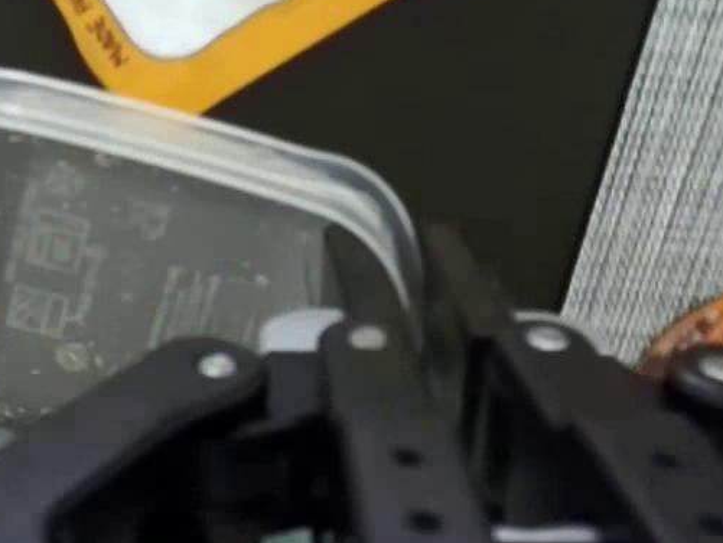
the surface at (x=256, y=436) depth value (mm): 121
the surface at (x=110, y=119) depth value (mm): 183
the surface at (x=57, y=475) depth value (mm): 99
the surface at (x=502, y=32) depth value (mm): 291
the surface at (x=263, y=535) depth value (mm): 128
the surface at (x=383, y=143) depth value (mm): 301
the surface at (x=518, y=426) distance from lens (mm): 125
the surface at (x=518, y=426) / the surface at (x=110, y=119) distance (mm): 95
